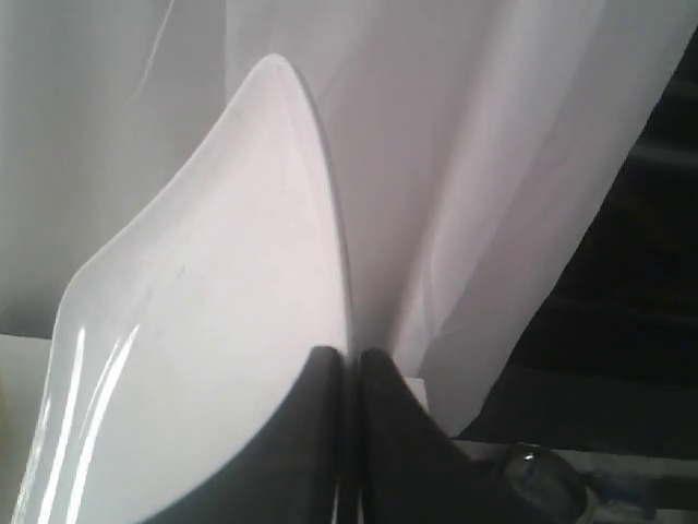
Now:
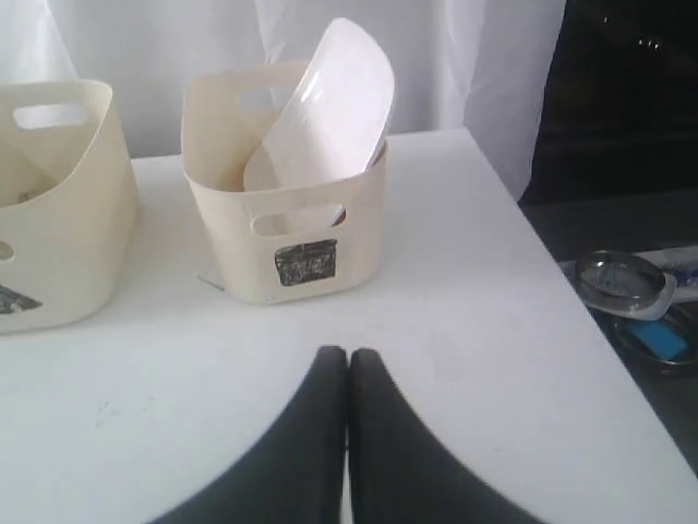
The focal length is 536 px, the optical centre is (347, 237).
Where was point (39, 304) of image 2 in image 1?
out of view
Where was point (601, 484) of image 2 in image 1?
out of view
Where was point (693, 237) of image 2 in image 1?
[624, 445]
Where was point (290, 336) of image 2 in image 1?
out of view
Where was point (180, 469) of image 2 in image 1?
out of view
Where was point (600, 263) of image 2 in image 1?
[529, 457]
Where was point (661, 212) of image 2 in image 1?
[599, 406]
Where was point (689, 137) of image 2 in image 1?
[641, 323]
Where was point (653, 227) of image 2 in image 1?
[589, 423]
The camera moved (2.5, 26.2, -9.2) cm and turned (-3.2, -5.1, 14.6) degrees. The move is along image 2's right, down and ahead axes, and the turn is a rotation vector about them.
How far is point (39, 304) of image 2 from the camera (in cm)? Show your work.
Same point in image 1: out of view, so can't triangulate
Depth by eye ≈ 47.9 cm
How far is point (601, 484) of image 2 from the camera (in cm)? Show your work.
Same point in image 1: out of view, so can't triangulate
Depth by eye ≈ 36.0 cm
